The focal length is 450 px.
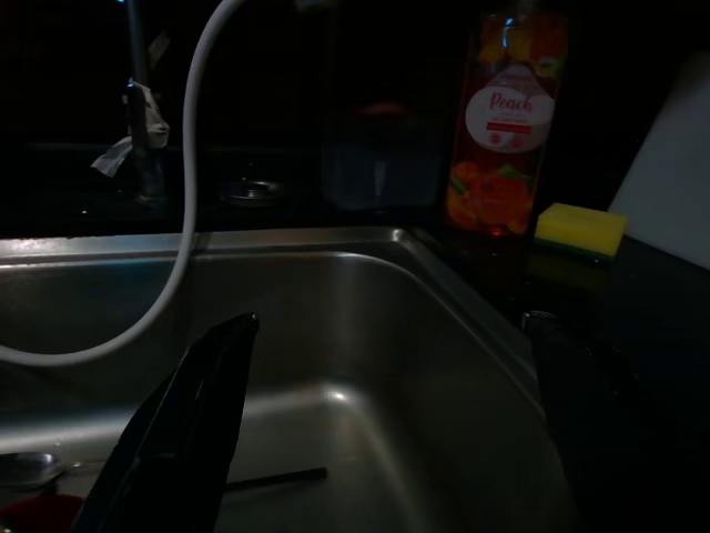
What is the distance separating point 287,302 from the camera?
473 mm

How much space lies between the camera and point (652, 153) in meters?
0.48

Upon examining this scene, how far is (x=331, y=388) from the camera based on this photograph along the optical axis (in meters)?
0.51

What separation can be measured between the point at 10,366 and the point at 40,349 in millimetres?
28

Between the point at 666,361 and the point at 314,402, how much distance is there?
34.2cm

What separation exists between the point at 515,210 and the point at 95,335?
0.42 m

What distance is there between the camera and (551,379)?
0.310ft

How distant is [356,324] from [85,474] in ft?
0.95

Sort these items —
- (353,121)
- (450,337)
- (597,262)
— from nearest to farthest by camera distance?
(450,337) < (597,262) < (353,121)

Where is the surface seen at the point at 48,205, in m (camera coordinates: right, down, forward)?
(-0.301, -0.049, 0.437)

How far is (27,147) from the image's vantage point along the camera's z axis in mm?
451

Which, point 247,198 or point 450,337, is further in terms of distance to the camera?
point 247,198

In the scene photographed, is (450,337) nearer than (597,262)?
Yes

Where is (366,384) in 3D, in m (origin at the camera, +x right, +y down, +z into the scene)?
(0.010, 0.141, 0.498)

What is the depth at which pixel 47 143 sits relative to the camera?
0.45 metres

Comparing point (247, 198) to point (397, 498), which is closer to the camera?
point (397, 498)

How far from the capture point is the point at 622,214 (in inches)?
19.43

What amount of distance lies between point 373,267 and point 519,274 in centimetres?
14.6

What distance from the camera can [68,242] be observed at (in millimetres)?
408

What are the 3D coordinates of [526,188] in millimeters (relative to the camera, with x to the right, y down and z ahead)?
(162, -66, 431)

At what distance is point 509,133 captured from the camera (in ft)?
1.35

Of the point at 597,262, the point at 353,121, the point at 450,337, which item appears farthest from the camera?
the point at 353,121

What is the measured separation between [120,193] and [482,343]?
39.1 cm
